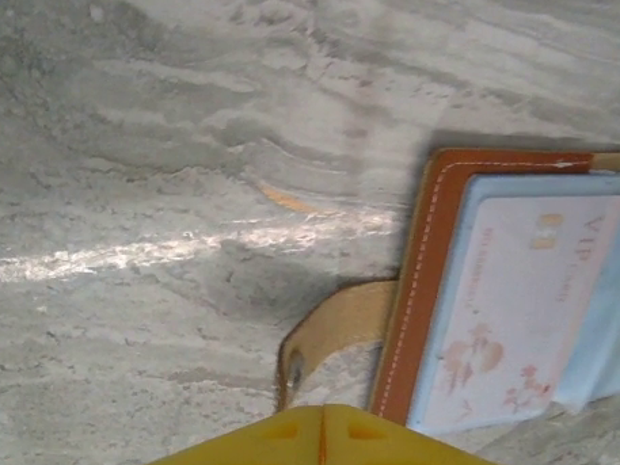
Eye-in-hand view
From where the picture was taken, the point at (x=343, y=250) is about 14.8 cm away.
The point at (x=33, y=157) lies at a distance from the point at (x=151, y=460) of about 9.6 cm.
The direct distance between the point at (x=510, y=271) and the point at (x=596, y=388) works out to 8.5 cm.
